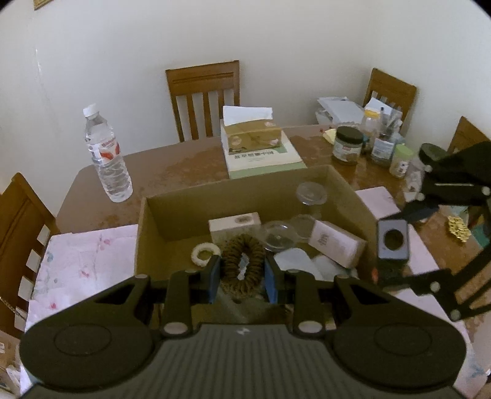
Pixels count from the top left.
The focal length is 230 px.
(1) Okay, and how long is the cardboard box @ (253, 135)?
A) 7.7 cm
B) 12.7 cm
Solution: B)
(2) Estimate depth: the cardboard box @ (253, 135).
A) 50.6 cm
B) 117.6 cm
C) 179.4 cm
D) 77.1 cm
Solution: A)
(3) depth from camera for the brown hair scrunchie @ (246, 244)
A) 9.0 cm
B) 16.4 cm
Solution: B)
